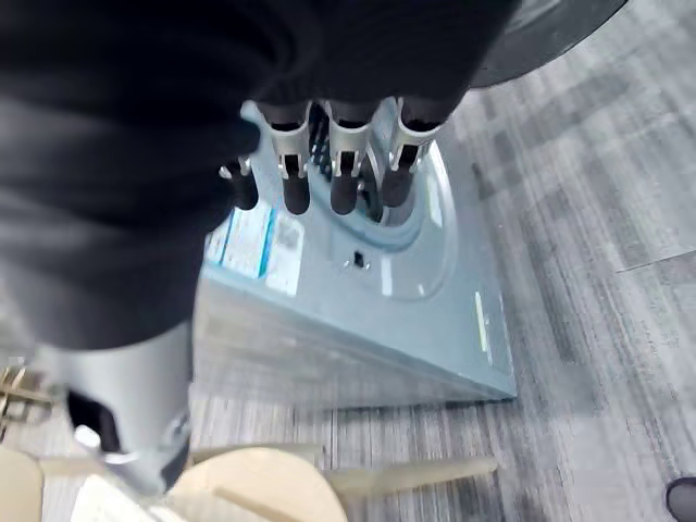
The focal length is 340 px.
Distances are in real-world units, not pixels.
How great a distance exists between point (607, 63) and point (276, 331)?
0.85 m

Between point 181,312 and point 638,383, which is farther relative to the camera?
point 638,383

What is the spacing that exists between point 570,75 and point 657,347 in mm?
585

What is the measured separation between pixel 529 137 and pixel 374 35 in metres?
0.84

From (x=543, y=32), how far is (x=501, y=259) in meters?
0.38

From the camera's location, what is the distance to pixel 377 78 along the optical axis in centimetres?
7.2

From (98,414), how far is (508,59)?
60.2cm

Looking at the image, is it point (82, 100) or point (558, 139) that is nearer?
point (82, 100)

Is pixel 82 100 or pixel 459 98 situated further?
pixel 459 98

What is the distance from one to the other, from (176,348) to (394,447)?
749 mm

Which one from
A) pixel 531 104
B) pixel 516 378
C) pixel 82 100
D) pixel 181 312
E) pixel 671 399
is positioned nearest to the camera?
pixel 82 100

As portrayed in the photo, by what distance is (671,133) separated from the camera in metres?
0.56

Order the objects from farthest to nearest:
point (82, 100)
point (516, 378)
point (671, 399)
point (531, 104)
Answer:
point (531, 104), point (516, 378), point (671, 399), point (82, 100)

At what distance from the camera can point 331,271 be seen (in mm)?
326

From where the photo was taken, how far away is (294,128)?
0.447ft

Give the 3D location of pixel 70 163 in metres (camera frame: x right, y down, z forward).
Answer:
(-0.035, -0.015, 0.045)

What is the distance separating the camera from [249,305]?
0.863 feet

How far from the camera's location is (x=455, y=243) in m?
0.60

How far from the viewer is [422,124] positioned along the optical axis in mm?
115

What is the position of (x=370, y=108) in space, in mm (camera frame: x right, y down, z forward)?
(11, -63, 124)

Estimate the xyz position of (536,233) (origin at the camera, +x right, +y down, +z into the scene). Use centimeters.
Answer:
(38.0, -9.2, 66.3)

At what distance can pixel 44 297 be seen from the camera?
53mm

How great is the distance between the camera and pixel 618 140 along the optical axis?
61.7cm
